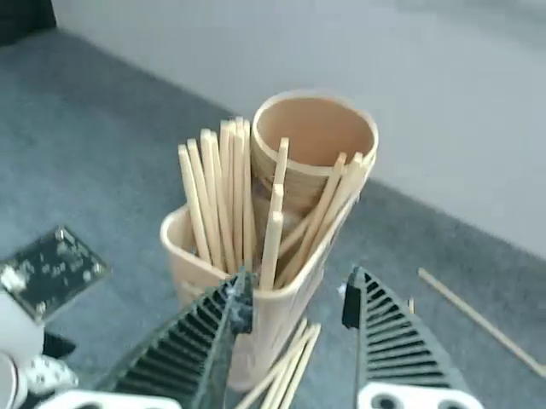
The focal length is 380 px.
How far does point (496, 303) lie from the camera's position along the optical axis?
0.40 m

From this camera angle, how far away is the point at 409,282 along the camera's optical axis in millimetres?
405

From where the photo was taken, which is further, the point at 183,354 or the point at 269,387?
the point at 269,387

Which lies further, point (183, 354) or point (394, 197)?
point (394, 197)

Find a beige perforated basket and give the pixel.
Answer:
[198,273]

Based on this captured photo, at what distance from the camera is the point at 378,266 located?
0.41m

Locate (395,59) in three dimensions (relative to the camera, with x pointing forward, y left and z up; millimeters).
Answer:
(387, -115, 146)

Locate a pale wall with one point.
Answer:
[341, 43]

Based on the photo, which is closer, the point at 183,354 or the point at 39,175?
the point at 183,354

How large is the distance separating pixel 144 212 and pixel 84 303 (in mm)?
121

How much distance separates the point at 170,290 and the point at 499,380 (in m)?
0.31

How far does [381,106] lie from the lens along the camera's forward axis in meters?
0.42

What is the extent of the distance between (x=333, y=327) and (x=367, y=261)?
9.3 cm

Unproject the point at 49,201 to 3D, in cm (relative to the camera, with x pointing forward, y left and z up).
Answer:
(42.4, 25.3, 0.4)

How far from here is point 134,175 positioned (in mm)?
471

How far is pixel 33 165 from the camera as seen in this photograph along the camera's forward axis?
46.0 cm

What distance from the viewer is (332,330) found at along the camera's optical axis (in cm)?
35.4

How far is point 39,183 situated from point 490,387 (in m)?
0.50

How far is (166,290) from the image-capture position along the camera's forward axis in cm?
36.1
